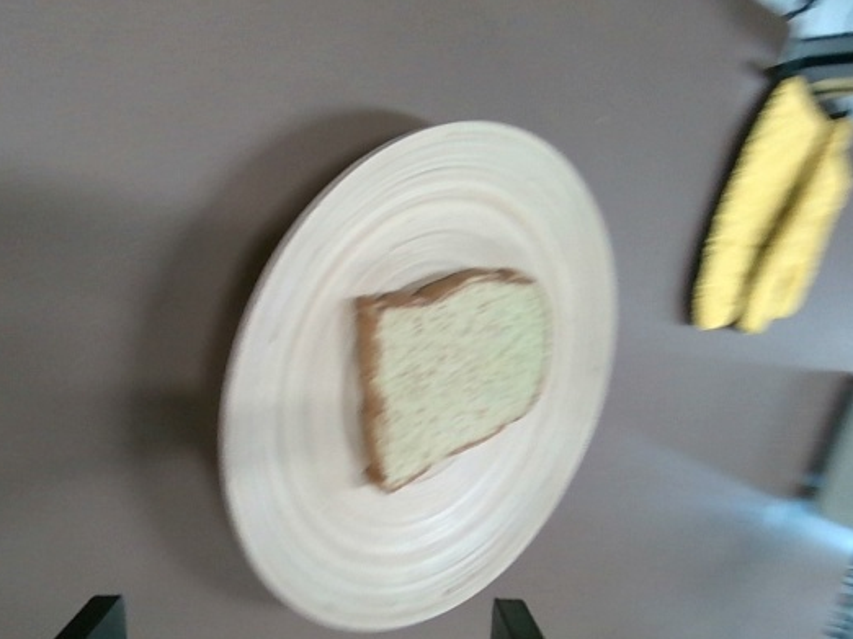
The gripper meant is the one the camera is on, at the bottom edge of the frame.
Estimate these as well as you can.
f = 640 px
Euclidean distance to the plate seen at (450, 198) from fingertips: 26.3 cm
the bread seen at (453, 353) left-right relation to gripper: right
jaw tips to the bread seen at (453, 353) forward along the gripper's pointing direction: 22.3 cm
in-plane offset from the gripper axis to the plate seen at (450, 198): 6.6 cm to the right, 15.6 cm up
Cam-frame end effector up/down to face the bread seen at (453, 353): up
